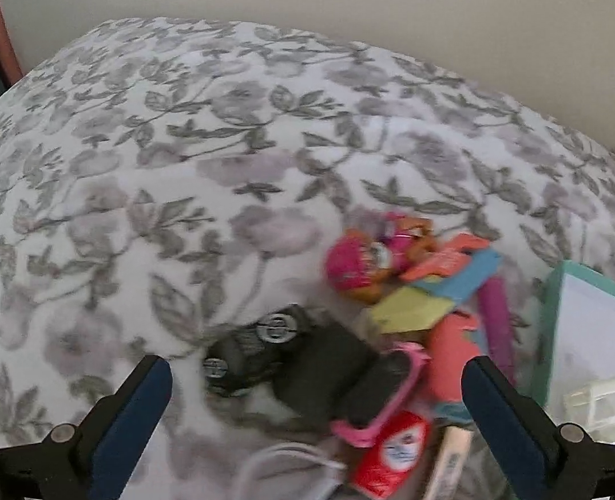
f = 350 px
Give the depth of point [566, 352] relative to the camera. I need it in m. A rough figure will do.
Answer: 0.20 m
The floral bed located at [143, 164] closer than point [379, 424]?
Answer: No
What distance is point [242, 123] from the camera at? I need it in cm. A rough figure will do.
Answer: 32 cm
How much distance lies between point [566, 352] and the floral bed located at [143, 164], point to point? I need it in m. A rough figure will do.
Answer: 0.39 m
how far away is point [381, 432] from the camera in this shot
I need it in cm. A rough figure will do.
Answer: 17 cm
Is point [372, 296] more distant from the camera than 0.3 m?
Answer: No
